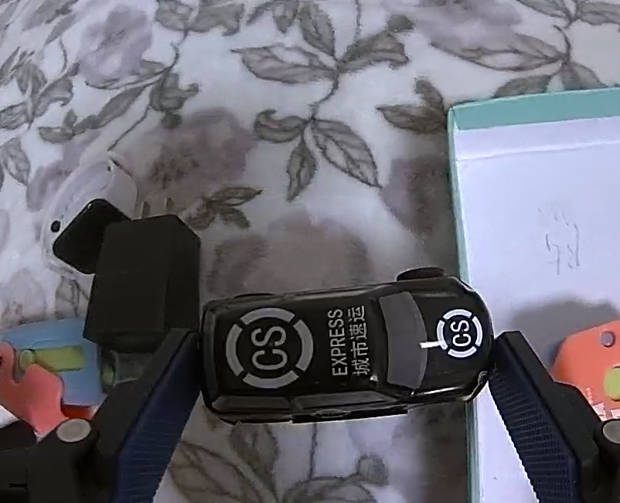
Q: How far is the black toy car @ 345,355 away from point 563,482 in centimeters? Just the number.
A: 4.9
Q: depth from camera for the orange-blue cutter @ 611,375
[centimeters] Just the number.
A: 11.9
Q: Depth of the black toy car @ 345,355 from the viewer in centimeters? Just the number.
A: 9.3
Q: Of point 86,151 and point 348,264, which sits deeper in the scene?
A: point 86,151
